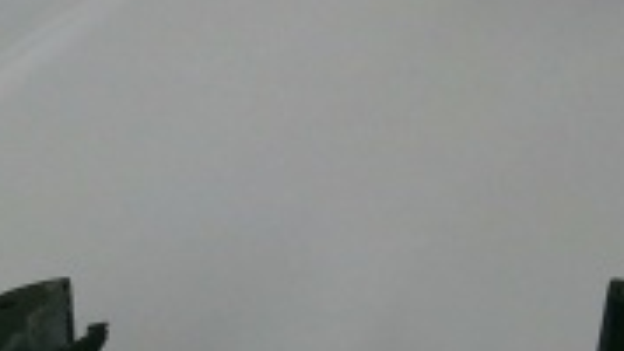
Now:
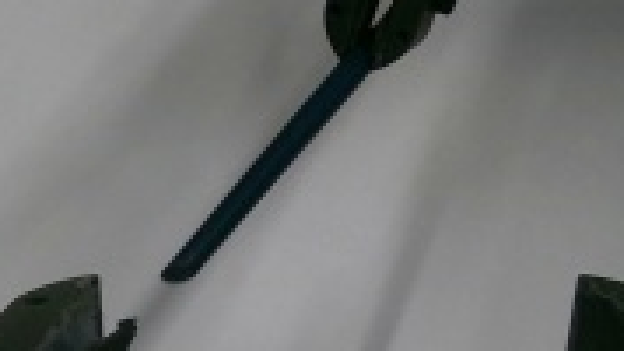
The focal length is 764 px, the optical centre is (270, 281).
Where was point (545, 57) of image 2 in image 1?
out of view
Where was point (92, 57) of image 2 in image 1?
out of view
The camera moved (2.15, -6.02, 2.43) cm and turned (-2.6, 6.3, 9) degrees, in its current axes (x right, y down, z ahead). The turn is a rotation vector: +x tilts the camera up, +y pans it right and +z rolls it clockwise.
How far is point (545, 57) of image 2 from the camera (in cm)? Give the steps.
Match in image 1: out of view, so can't triangulate
Depth by eye ~ 31.6 cm
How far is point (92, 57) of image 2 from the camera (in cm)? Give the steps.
Match in image 1: out of view, so can't triangulate
Depth by eye ~ 29.3 cm
